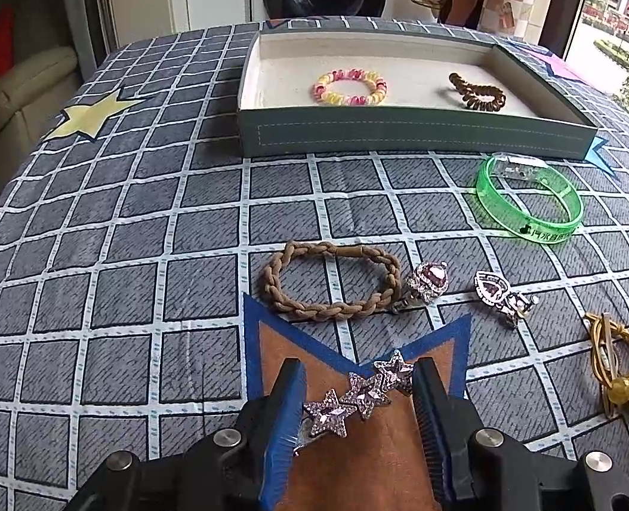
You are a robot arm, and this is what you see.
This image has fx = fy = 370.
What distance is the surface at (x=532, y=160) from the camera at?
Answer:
roughly 22.2 centimeters
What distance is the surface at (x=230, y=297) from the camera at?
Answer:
roughly 16.9 centimeters
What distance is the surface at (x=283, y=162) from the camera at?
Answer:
roughly 23.7 centimeters
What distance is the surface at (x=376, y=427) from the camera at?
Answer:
roughly 12.8 centimeters
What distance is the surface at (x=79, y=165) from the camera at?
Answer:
roughly 25.2 centimeters
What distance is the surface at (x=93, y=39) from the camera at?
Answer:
roughly 93.8 centimeters
